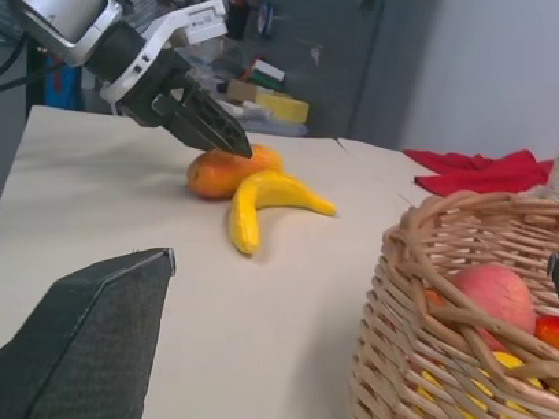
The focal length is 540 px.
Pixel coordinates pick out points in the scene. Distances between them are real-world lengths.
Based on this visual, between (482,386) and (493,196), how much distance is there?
164 millimetres

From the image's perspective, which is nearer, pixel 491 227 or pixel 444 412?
pixel 444 412

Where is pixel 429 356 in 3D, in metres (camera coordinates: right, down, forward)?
(0.050, 0.049, 0.176)

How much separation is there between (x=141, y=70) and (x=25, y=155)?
16.3cm

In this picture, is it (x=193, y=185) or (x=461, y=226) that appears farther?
(x=193, y=185)

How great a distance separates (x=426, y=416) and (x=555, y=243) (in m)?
0.18

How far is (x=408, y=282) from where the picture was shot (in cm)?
19.9

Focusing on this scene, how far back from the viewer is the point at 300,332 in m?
0.32

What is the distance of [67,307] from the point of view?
0.07m

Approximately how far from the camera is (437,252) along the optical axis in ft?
0.94

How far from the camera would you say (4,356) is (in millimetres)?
62

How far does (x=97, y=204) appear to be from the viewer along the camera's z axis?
431 mm

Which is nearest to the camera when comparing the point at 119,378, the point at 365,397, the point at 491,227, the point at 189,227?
the point at 119,378

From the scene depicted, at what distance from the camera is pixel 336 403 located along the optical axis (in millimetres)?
265

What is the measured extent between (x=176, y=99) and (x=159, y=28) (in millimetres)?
55

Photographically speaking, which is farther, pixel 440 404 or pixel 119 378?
pixel 440 404

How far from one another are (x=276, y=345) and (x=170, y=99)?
0.23m

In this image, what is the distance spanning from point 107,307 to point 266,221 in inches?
15.65

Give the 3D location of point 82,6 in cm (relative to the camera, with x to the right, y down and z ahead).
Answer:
(-13.9, -14.4, 40.5)

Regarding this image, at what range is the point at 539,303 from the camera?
1.031 feet

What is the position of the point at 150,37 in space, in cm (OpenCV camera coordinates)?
(-9.8, -13.0, 43.0)

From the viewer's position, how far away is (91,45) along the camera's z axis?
1.335ft

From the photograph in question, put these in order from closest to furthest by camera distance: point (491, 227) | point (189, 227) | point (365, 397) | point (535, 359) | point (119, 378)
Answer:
point (119, 378) < point (535, 359) < point (365, 397) < point (491, 227) < point (189, 227)
